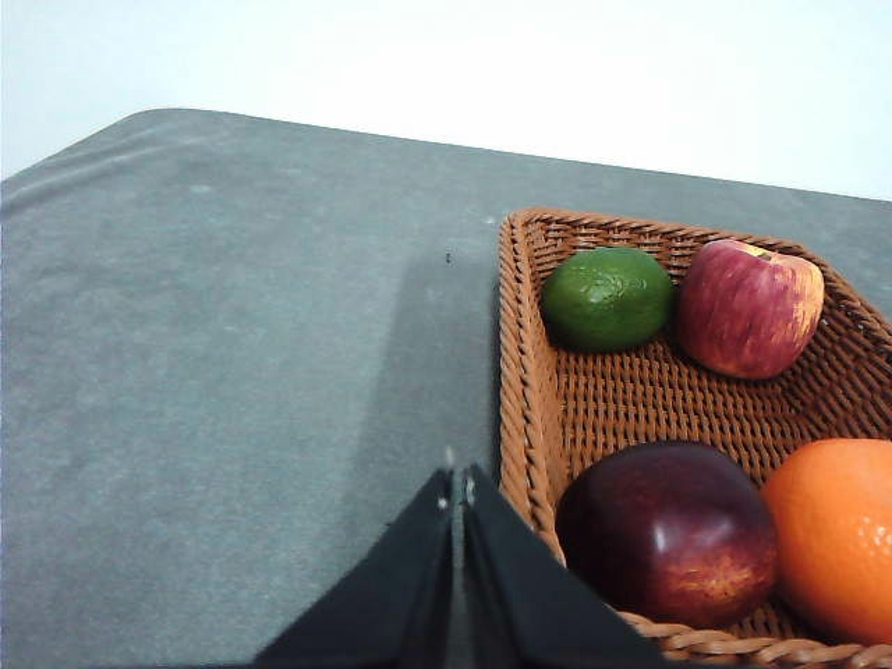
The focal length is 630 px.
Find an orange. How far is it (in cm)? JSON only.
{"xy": [835, 535], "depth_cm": 20.2}
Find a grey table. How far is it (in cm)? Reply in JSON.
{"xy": [209, 363], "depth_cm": 33.6}
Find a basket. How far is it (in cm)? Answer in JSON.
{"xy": [519, 404], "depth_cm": 23.2}
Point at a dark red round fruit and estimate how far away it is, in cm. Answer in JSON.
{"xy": [668, 530], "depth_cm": 19.0}
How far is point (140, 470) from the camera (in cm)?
26.9
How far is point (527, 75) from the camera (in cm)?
67.3
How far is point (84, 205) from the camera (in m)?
0.476
